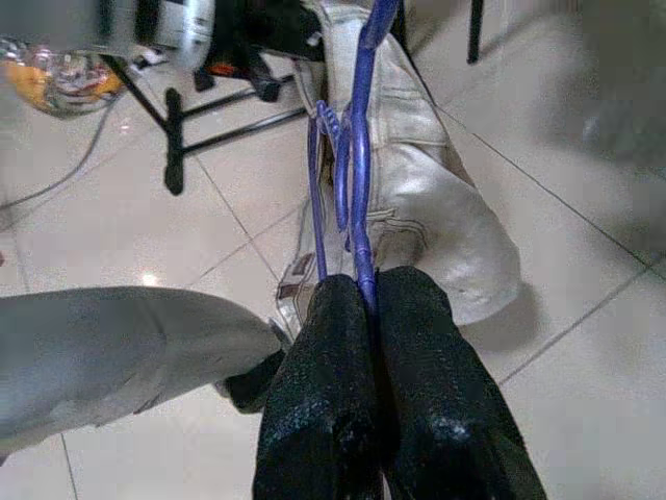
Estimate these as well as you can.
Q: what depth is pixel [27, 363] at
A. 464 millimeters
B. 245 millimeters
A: B.
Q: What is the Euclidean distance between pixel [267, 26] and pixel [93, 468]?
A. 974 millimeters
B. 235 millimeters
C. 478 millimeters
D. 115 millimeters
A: A.
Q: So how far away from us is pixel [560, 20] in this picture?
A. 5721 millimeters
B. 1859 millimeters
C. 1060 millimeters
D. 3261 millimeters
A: C.
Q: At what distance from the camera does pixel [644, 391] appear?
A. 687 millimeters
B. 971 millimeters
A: A.
